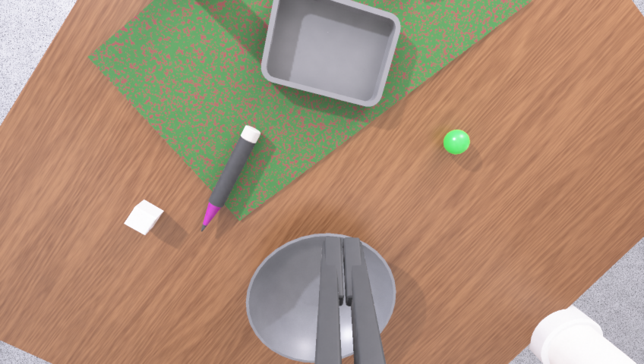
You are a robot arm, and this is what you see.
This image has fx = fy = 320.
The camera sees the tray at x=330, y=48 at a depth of 31.5 centimetres.
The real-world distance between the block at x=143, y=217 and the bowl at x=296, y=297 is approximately 19.3 centimetres.
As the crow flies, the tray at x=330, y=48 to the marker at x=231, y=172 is 15.7 centimetres.
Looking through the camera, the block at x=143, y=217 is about 32.5 centimetres away.
